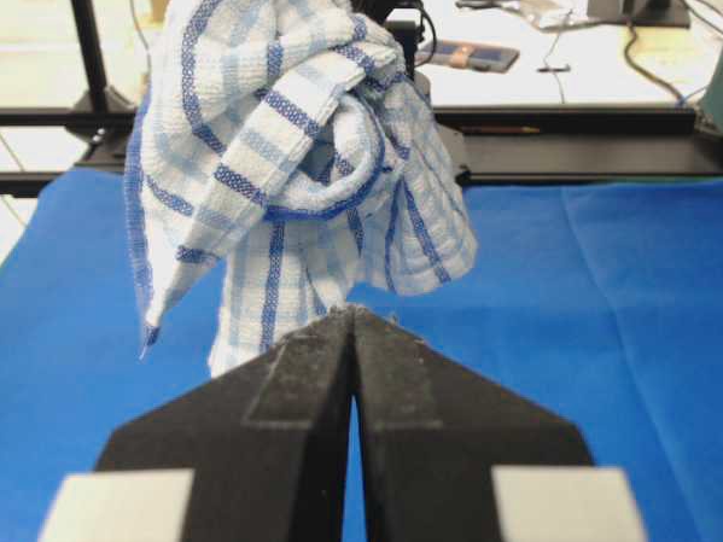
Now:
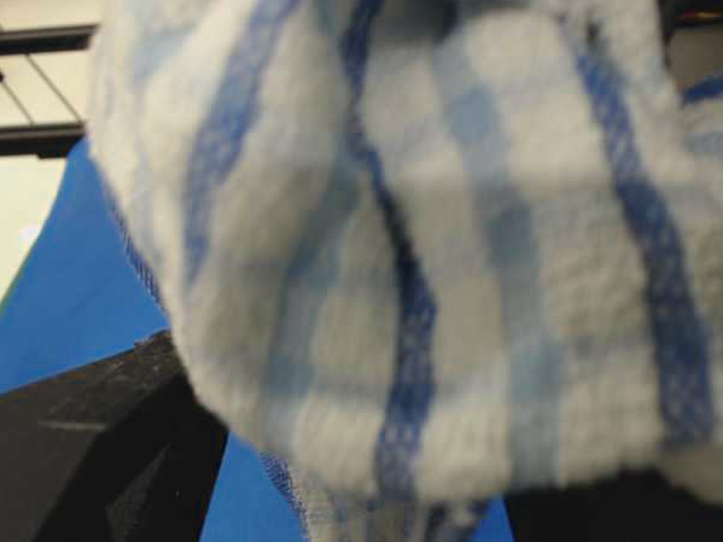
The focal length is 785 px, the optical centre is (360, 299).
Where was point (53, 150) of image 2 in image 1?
[24, 191]
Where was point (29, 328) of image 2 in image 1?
[7, 302]
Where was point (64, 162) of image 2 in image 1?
[33, 200]
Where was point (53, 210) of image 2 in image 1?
[26, 228]
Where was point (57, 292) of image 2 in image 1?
[30, 280]
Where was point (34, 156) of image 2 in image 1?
[8, 194]
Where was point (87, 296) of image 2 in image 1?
[54, 283]
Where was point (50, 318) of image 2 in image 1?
[24, 296]
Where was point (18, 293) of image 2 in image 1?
out of view
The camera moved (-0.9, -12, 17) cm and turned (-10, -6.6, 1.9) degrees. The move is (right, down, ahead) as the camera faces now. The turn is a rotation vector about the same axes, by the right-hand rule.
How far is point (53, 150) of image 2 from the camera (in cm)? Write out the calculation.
Same point in image 1: (24, 191)
Lens distortion: small
Corrected for the turn = (24, 191) rotated by (10, 6.6, -1.9) degrees = (110, 64)
Shift in y = 64 - 150 = -86 px
Pixels from centre = 64 - 299 = -235 px
Depth = (focal length * move down - pixels from centre * move ahead) / shift = (785 * (-12) - (-235) * 17) / (-86) = (-9420 - (-3995)) / (-86) = -5425 / (-86) = 63.1 cm
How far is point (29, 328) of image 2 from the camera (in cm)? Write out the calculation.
Same point in image 1: (7, 302)
Lens distortion: small
Corrected for the turn = (7, 302) rotated by (10, 6.6, -1.9) degrees = (105, 176)
Shift in y = 176 - 328 = -152 px
Pixels from centre = 176 - 299 = -123 px
Depth = (focal length * move down - pixels from centre * move ahead) / shift = (785 * (-12) - (-123) * 17) / (-152) = (-9420 - (-2091)) / (-152) = -7329 / (-152) = 48.2 cm
